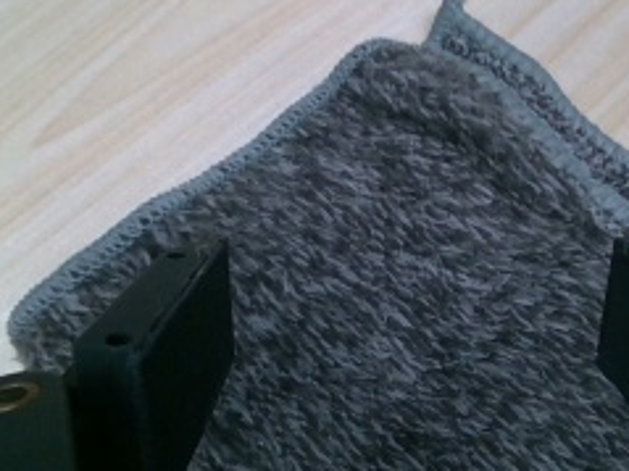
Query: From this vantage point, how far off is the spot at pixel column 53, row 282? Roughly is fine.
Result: 0.15 metres
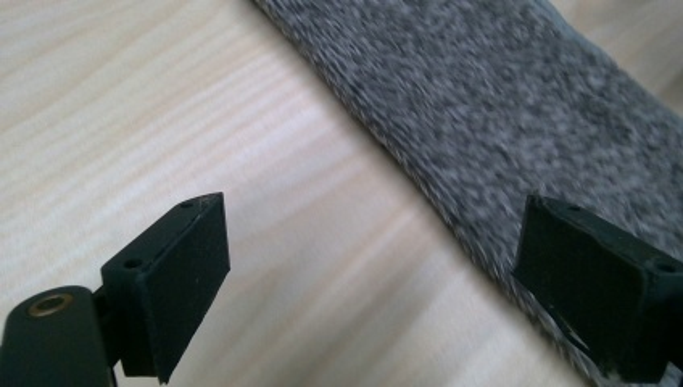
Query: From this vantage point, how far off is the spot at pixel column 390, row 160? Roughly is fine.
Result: 0.15 metres
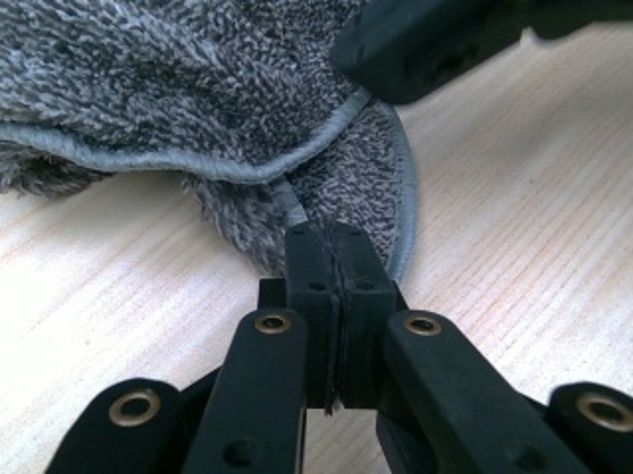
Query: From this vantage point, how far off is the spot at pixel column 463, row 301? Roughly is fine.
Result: 0.11 metres
